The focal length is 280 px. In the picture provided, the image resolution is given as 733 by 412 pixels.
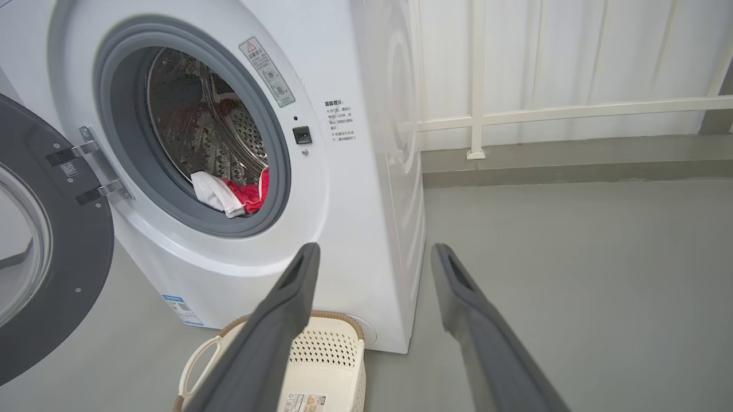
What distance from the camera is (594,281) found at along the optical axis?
620mm

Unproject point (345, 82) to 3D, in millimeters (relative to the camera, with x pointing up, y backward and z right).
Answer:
(134, -305, -23)

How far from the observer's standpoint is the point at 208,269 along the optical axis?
0.555 m

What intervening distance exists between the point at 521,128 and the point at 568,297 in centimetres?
76.0

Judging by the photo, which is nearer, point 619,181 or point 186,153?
point 186,153

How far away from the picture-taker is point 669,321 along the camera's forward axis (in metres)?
0.508

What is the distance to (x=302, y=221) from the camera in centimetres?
45.4

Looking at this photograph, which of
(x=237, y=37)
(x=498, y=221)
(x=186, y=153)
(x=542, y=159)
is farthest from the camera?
(x=542, y=159)

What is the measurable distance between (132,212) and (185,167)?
130mm

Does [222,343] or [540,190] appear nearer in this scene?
[222,343]

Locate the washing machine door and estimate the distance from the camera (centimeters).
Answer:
(74, 275), 45.4 centimeters

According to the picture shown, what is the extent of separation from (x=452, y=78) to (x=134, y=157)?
3.279 feet

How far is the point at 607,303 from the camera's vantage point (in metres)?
0.569

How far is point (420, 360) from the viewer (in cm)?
55.0

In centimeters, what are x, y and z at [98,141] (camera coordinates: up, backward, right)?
(11.1, -46.9, -46.2)

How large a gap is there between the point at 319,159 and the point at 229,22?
188 millimetres

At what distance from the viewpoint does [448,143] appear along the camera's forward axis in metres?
1.192

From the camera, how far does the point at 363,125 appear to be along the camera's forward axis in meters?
0.325
